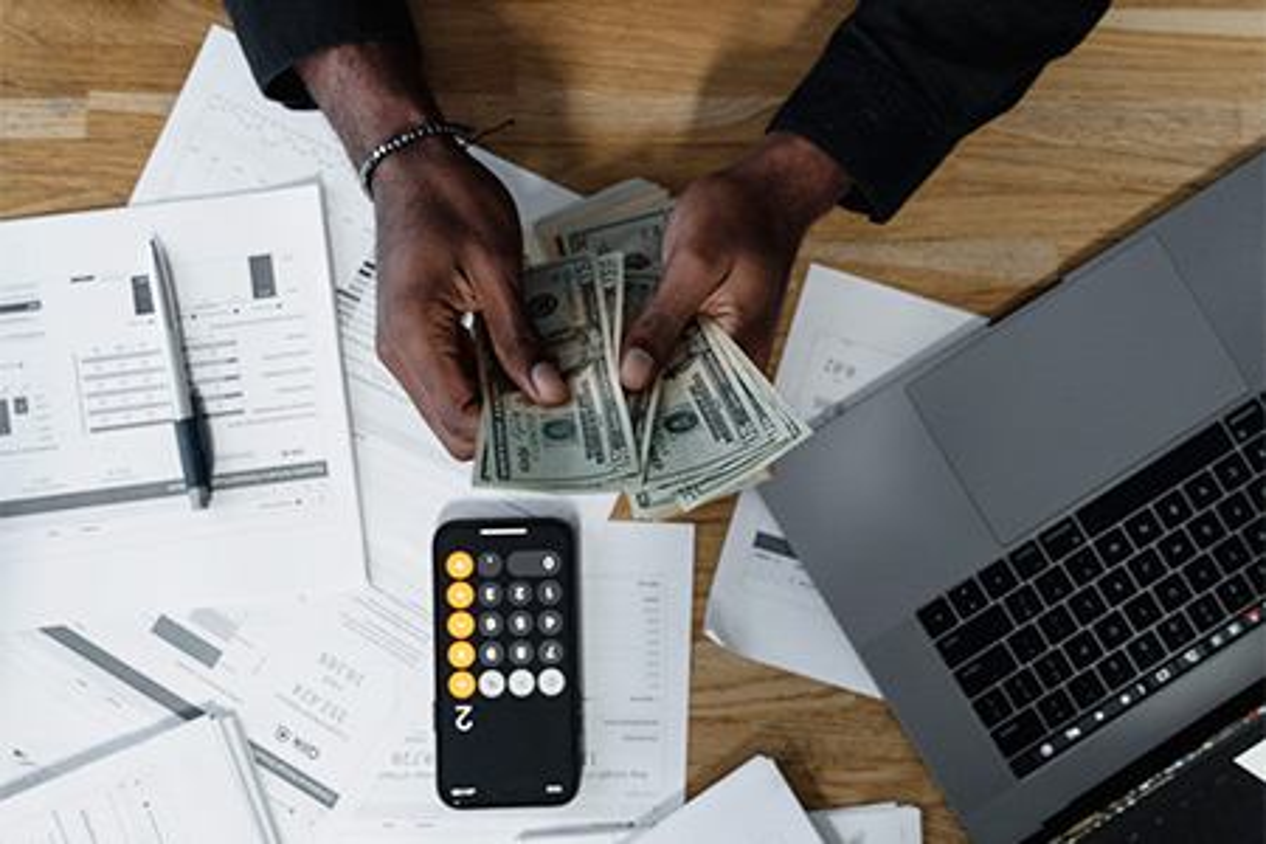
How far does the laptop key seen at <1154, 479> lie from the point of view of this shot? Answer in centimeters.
93.9 cm
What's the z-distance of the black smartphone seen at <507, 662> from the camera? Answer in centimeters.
93.4 cm
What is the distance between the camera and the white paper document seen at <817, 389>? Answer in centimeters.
96.1 cm
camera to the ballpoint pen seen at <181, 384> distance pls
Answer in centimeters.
93.7 cm
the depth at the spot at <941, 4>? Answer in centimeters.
89.6 cm
